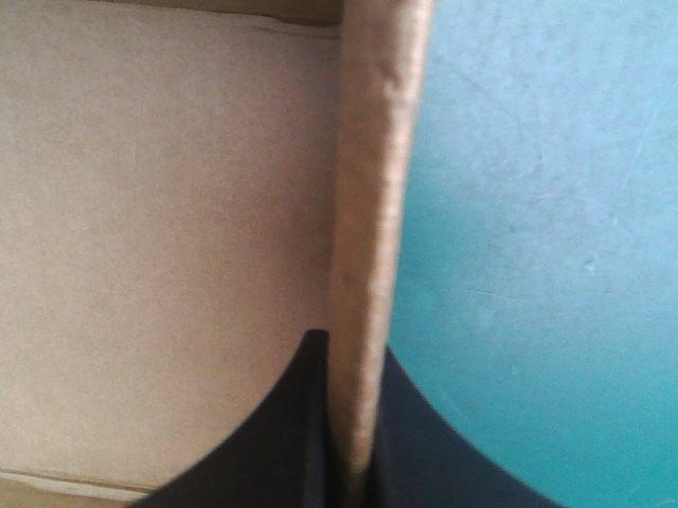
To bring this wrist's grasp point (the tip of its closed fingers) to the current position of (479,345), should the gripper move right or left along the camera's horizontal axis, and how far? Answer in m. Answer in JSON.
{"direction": "right", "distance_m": 0.048}

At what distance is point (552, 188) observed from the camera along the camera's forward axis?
0.169m

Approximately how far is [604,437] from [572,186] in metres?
0.092

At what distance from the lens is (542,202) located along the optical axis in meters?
0.170

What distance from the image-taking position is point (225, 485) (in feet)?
0.205

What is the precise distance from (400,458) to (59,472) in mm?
166

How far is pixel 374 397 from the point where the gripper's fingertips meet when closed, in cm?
3.6

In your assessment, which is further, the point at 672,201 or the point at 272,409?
the point at 672,201

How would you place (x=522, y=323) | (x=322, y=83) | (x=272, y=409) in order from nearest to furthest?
(x=272, y=409) → (x=322, y=83) → (x=522, y=323)

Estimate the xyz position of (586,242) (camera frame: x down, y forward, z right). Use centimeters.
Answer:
(0.4, 17.3, 8.1)

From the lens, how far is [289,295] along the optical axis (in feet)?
0.533

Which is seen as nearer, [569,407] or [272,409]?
[272,409]

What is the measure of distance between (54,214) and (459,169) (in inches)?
4.94

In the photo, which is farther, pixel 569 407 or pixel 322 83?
pixel 569 407

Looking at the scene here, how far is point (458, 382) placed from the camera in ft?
0.610

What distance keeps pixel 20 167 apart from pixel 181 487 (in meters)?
0.129

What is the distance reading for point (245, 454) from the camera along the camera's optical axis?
0.232ft

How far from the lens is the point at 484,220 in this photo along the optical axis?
0.172 m

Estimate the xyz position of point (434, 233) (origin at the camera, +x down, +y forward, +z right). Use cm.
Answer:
(0.1, 17.4, 3.2)

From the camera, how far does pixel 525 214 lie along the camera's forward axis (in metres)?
0.171

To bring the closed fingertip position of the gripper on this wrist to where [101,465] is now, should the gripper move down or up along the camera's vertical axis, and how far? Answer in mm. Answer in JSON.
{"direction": "down", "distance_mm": 50}

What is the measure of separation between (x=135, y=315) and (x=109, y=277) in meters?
0.014

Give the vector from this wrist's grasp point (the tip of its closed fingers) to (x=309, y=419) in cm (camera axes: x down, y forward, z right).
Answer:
(-0.3, -4.2, -0.6)

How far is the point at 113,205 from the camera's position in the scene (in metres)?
0.157

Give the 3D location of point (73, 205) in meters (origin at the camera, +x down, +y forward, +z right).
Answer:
(-0.007, 0.158, -0.079)

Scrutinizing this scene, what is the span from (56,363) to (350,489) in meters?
0.131

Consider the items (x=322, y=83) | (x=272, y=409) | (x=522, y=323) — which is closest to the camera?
(x=272, y=409)
